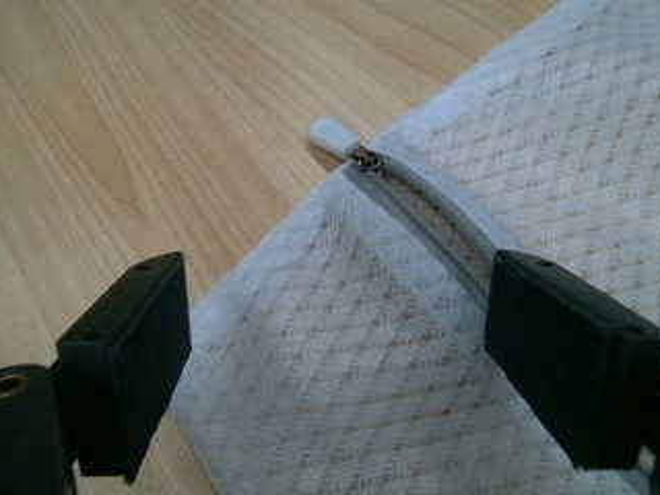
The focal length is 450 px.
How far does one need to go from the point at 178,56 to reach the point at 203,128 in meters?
0.04

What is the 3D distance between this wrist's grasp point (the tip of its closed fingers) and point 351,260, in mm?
12

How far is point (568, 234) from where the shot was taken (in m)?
0.13

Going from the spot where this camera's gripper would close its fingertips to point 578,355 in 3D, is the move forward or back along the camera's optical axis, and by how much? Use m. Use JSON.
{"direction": "back", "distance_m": 0.044}

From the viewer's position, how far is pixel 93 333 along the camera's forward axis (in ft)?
0.21

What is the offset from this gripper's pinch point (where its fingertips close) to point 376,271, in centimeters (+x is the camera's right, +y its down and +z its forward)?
(1.1, 0.0, 0.9)

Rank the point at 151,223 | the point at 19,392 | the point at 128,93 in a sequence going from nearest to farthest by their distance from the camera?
the point at 19,392, the point at 151,223, the point at 128,93

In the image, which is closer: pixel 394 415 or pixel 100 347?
pixel 100 347

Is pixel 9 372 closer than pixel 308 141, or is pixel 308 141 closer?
pixel 9 372

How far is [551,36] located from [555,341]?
0.404 feet

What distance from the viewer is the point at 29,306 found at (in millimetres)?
125

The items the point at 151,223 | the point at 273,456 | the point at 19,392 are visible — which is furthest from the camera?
the point at 151,223

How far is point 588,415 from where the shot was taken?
66 mm

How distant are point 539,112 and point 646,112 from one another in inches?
1.24

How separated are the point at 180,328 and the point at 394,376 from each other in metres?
0.06

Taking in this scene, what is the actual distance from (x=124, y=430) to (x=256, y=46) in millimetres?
141

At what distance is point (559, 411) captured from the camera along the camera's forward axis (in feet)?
0.24

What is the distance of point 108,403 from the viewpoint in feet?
0.20

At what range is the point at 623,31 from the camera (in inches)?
6.04

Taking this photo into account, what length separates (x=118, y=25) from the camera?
0.552 ft

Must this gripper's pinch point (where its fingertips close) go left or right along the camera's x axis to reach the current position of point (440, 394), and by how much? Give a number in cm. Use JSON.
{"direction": "right", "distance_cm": 2.5}

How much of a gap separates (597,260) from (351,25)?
11.4cm

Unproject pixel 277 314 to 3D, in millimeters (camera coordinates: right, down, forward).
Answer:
(-14, 18, 119)

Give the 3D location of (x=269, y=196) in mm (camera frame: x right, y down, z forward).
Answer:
(-19, -16, 137)

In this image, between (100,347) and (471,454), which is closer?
(100,347)

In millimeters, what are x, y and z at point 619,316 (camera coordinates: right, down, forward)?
(41, 10, 66)

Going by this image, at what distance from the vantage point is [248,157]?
0.469 ft
